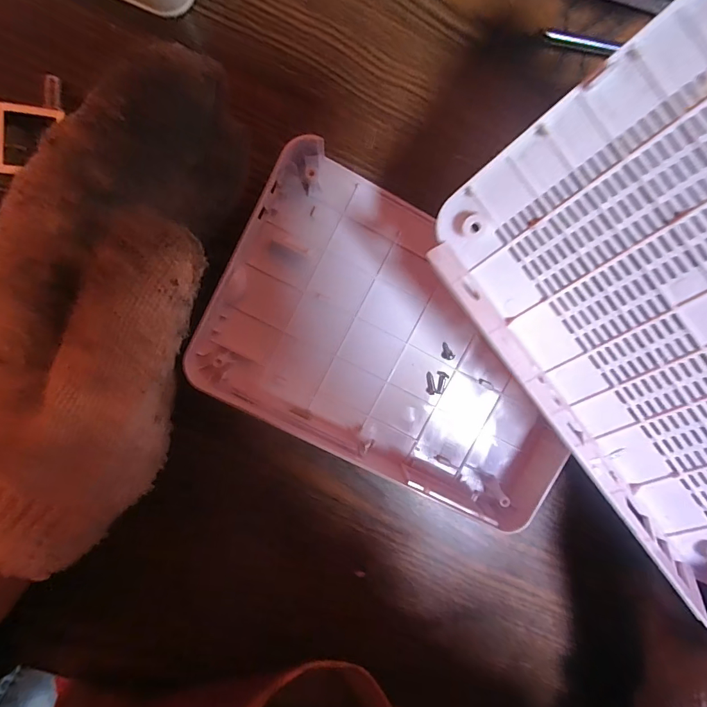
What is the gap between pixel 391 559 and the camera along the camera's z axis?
226mm

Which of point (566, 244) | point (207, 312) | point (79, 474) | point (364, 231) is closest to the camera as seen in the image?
point (79, 474)

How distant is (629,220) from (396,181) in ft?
0.350

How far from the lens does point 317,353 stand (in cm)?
20.7

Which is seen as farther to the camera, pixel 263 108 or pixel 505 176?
pixel 263 108

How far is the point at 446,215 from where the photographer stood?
0.491ft

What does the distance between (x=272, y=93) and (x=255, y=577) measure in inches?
9.62

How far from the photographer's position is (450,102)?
19.6 cm

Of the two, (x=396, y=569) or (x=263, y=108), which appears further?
(x=396, y=569)

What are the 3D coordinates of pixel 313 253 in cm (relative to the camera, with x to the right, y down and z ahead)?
(-1.9, -4.8, 20.0)

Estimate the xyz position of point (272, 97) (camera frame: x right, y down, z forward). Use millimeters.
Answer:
(-36, -115, 187)

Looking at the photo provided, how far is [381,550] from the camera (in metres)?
0.225

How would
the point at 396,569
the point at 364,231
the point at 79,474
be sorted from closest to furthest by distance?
1. the point at 79,474
2. the point at 364,231
3. the point at 396,569

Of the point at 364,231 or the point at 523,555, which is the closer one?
the point at 364,231

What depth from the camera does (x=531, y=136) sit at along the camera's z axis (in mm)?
131

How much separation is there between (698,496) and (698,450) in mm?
19

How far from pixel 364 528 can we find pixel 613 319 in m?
0.157

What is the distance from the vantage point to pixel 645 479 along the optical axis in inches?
6.06

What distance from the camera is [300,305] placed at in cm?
20.2

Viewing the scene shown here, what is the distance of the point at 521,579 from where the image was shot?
0.756 ft

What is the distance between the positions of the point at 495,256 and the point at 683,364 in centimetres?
7.1

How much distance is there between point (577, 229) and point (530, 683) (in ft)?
0.836

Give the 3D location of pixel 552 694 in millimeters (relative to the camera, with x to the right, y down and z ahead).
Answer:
(116, 199, 239)
